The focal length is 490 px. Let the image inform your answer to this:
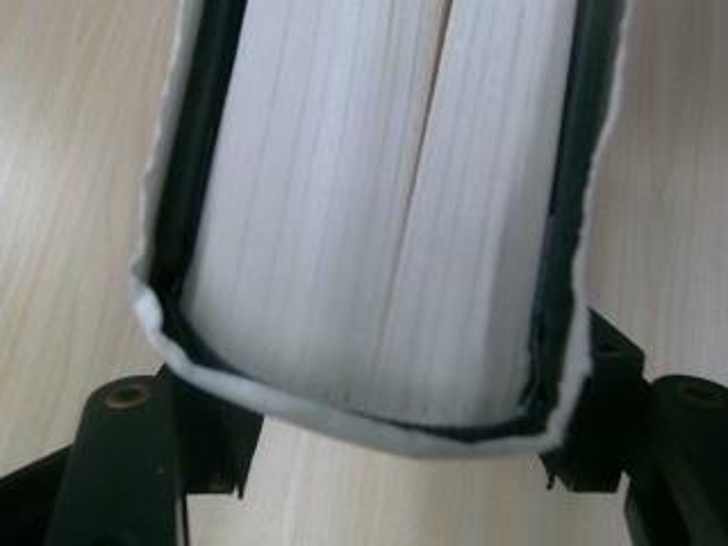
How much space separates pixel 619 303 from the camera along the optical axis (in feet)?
0.821

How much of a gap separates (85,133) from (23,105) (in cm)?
5.5

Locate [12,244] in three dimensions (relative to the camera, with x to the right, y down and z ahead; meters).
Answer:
(-0.214, -0.017, 0.286)

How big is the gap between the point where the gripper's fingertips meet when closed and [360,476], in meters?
0.155

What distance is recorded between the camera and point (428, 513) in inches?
9.10

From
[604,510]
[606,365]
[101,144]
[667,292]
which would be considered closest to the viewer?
[606,365]

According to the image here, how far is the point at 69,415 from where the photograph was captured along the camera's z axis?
0.255 metres

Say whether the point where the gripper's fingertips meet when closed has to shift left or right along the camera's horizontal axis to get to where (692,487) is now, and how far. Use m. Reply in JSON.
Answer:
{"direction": "right", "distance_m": 0.033}

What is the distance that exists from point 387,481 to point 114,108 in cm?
27.7

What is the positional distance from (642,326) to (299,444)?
0.178 m

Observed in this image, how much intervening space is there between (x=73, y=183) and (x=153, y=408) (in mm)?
283

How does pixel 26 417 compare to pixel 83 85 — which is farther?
pixel 83 85

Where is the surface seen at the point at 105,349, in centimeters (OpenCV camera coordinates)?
(-14.3, 4.2, 26.3)

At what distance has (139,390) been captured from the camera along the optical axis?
0.069 m

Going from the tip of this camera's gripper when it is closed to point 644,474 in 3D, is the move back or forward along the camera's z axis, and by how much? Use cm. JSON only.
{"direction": "back", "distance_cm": 4.1}

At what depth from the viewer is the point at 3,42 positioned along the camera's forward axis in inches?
12.97

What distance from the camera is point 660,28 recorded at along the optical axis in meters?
0.290

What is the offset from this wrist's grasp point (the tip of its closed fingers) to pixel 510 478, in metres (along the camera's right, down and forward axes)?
(0.064, 0.089, 0.120)

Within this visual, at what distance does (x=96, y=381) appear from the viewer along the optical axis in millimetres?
259

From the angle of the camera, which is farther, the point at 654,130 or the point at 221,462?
the point at 654,130

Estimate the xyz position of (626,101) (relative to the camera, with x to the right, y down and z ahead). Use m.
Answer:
(0.145, -0.095, 0.279)

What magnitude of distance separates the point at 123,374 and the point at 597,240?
0.260 metres

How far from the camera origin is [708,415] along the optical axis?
6.6 centimetres

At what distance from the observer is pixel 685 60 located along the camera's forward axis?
11.15 inches

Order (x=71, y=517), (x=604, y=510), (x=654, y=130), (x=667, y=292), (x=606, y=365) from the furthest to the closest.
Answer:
(x=654, y=130)
(x=667, y=292)
(x=604, y=510)
(x=606, y=365)
(x=71, y=517)

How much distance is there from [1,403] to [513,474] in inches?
10.73

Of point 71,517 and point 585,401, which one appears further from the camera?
point 585,401
